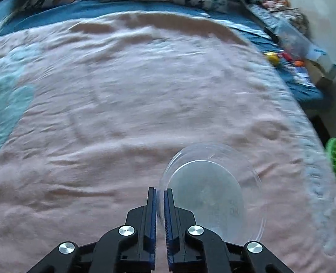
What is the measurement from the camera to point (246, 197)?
0.182 meters

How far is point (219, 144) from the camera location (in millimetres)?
210

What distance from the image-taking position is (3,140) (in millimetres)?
159

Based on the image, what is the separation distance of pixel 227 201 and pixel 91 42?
0.304m

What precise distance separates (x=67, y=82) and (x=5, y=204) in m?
0.164

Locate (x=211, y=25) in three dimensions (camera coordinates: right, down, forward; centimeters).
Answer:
(10.2, -25.2, 37.5)

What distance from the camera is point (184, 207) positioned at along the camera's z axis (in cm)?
12.9

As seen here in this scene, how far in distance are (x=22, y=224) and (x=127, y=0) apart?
1671 mm

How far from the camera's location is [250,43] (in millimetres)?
406

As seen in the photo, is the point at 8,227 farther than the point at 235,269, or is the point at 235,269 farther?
the point at 8,227

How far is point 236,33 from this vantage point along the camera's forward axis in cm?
39.2

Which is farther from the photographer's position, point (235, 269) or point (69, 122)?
point (69, 122)

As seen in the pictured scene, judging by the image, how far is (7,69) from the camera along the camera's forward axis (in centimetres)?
21.4

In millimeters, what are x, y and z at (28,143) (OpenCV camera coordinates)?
(-147, 6, 163)

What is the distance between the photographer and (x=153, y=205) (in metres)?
0.103

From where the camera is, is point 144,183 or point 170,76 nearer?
point 144,183

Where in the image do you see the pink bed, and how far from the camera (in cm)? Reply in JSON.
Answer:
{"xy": [102, 108], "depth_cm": 20.5}

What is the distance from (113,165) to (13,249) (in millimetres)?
130
